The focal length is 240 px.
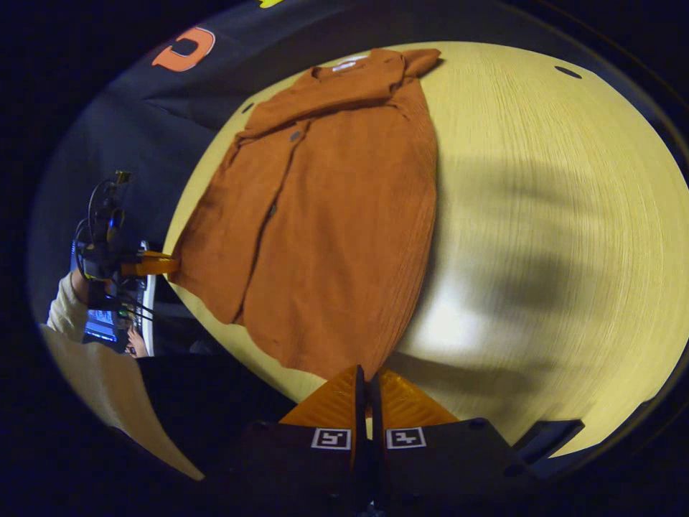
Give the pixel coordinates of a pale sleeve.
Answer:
(62, 315)

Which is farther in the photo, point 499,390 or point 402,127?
point 402,127

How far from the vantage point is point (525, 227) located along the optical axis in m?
0.12

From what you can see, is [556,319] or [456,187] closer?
[556,319]

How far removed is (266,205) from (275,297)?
0.13 meters

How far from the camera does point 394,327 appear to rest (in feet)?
0.46

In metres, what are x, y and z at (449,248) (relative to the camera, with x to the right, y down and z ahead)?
(0.075, -0.009, 0.152)

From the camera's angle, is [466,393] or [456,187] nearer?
[466,393]

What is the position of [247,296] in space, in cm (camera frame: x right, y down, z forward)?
(-10.8, 4.6, 23.8)

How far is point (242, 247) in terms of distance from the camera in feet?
0.87

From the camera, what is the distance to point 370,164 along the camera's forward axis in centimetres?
20.1

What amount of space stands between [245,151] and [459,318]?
17.87 inches

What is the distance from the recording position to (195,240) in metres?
0.38

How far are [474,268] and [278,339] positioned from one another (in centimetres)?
18.0

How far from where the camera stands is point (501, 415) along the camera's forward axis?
95 millimetres

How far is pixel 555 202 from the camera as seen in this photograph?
0.11m

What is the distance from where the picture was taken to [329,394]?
0.10m

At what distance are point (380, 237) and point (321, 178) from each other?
10.4 cm
